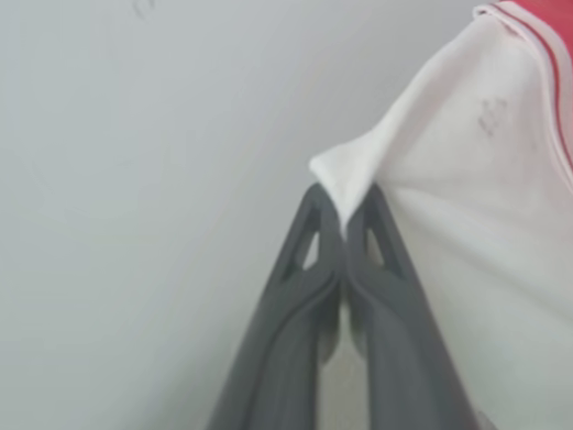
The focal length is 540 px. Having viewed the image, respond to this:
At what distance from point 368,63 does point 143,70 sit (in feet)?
0.657

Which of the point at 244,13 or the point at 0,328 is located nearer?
the point at 244,13

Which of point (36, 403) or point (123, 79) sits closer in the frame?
point (123, 79)

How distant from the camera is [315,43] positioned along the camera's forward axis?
46.7 centimetres

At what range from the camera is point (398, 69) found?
505 mm

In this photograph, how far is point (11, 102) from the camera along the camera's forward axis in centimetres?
43.2

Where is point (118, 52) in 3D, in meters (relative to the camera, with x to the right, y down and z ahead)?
(-0.130, -0.128, 0.430)

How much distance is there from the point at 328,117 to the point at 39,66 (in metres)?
0.245

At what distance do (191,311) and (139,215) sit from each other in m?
0.142

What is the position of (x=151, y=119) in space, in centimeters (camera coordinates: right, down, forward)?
(-11.3, -8.2, 47.1)

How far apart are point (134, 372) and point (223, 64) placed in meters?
0.360

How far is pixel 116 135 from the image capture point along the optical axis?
47.1cm

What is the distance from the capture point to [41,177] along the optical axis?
475 millimetres

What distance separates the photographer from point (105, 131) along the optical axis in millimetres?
466

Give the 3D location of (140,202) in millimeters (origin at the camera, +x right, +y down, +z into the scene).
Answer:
(-131, -13, 516)

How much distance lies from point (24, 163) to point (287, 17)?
245mm

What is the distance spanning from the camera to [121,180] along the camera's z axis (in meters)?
0.498

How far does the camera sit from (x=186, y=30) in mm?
432

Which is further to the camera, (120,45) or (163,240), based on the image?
(163,240)

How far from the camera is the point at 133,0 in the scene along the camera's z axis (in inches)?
16.12

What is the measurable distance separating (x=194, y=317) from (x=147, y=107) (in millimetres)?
255
